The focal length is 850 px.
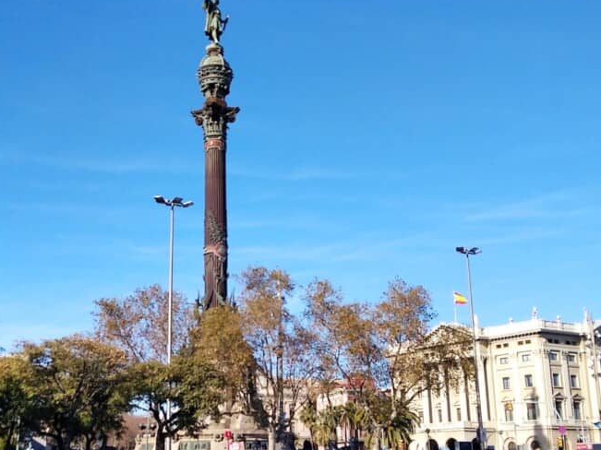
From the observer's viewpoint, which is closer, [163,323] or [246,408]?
[246,408]

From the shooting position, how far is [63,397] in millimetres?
31269

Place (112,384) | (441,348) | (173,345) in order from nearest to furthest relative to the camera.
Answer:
(112,384), (441,348), (173,345)

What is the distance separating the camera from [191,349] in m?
52.5

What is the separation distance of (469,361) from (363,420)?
717cm

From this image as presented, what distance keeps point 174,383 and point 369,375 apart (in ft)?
52.3

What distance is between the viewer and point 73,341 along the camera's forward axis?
102ft

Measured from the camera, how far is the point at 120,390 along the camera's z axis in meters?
32.9

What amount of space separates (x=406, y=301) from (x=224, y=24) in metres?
31.7

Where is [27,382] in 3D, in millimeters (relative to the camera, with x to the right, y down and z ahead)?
(-9904, 5707, 29983)

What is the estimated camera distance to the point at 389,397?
47.6 meters

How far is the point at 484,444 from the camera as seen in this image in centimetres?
5280

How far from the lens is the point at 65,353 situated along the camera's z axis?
101 feet

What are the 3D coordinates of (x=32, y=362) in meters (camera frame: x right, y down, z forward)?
(-9.82, 5.07, 30.38)

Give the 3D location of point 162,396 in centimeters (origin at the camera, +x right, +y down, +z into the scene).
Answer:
(-577, 713, 3481)

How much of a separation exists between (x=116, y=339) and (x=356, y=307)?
2515 cm

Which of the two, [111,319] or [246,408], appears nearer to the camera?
[246,408]

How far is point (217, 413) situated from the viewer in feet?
126

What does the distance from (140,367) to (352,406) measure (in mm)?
17902

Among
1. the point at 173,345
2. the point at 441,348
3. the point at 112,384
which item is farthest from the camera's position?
the point at 173,345

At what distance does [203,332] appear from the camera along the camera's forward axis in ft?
164

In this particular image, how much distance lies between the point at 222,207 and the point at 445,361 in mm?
21623

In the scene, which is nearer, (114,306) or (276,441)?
(276,441)
